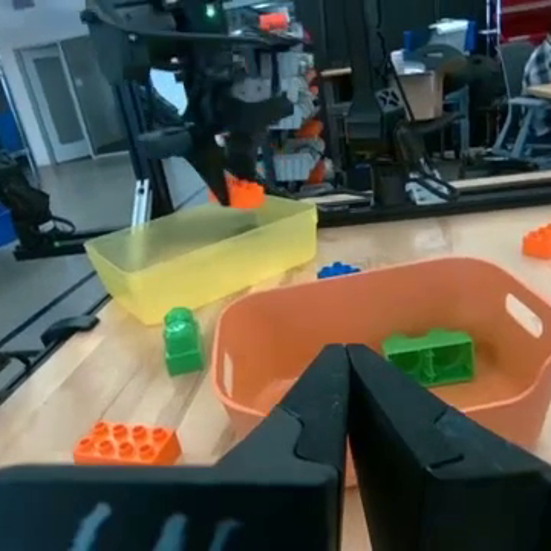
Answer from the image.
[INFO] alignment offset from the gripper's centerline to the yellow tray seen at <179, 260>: left: 5.3 inches; down: 4.4 inches
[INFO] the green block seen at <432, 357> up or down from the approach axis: down
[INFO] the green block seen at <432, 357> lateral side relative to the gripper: right
